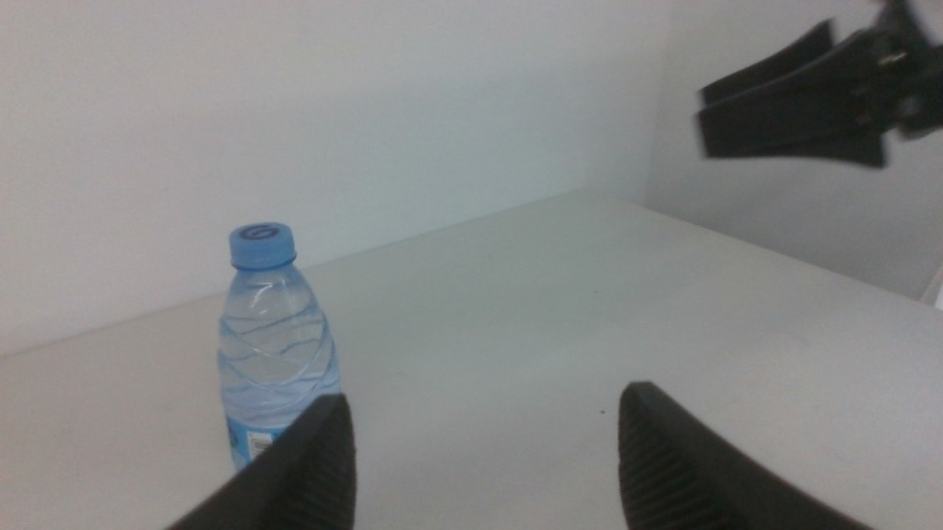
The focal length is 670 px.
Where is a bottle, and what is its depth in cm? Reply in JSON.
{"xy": [276, 358], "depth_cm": 35.6}
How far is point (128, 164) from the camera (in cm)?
54.7
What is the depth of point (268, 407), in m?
0.36
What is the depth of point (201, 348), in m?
0.57
